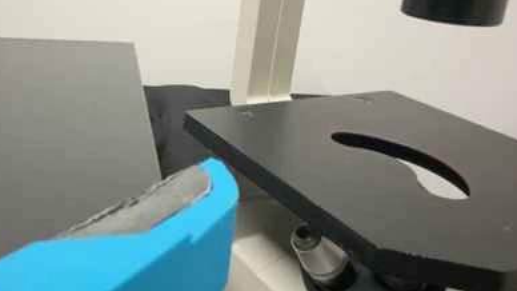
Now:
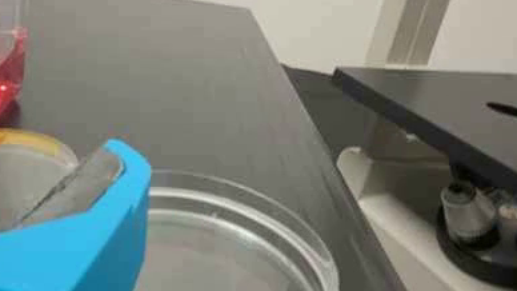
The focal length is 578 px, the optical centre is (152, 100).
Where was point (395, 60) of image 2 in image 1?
[256, 92]
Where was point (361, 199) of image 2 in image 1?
[234, 241]
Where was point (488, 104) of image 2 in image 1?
[333, 136]
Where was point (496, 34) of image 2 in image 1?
[394, 34]
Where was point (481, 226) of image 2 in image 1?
[334, 267]
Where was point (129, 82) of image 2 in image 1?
out of view
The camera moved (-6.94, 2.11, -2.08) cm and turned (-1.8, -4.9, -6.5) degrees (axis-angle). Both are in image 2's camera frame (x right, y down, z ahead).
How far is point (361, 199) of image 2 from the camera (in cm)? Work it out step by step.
In image 1: (234, 241)
Lens distortion: small
Without the rotation = (234, 241) rotated by (1.8, 4.9, 6.5) degrees = (269, 235)
Parallax in x = 269 - 361 = -92 px
Pixels from centre = 269 - 152 = 117 px
Depth = (focal length * move right - pixels from centre * move ahead) / parallax = (578 * (-6.94) - 117 * (-2.08)) / (-92) = (-4011.32 - (-243.36)) / (-92) = -3767.96 / (-92) = 41.0 cm
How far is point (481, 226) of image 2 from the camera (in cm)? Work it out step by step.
In image 1: (334, 267)
Lens distortion: small
Without the rotation = (334, 267) rotated by (1.8, 4.9, 6.5) degrees = (368, 275)
Parallax in x = 368 - 481 = -113 px
Pixels from centre = 368 - 152 = 216 px
Depth = (focal length * move right - pixels from centre * move ahead) / parallax = (578 * (-6.94) - 216 * (-2.08)) / (-113) = (-4011.32 - (-449.28)) / (-113) = -3562.04 / (-113) = 31.5 cm
